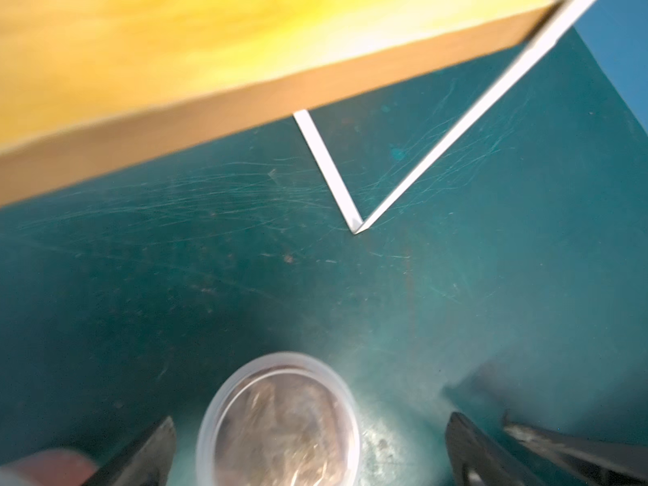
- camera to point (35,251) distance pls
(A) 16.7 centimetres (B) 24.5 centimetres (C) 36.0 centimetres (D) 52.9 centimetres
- A
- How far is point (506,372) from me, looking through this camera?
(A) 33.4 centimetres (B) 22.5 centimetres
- B
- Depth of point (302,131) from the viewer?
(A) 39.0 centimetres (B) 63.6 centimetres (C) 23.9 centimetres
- C
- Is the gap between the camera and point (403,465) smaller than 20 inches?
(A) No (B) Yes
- B
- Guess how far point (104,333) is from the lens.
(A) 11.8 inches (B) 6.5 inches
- B
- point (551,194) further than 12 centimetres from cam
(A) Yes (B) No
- A
